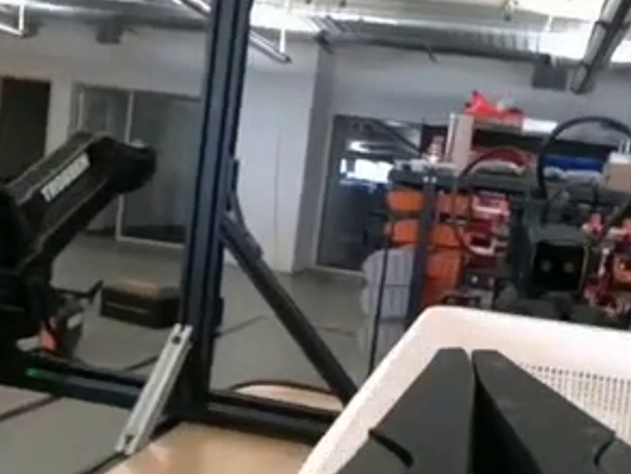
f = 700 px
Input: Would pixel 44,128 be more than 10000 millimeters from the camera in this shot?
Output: no
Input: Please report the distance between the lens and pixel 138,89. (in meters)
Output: I'd say 5.075 meters.
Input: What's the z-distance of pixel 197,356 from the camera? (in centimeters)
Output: I'd estimate 78.9 centimeters.
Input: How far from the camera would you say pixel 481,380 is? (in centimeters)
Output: I'd say 8.8 centimeters.
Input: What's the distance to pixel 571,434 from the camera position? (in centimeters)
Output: About 7.1 centimeters from the camera.
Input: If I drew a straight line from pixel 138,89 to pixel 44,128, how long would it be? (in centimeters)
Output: Close to 72.7 centimeters.
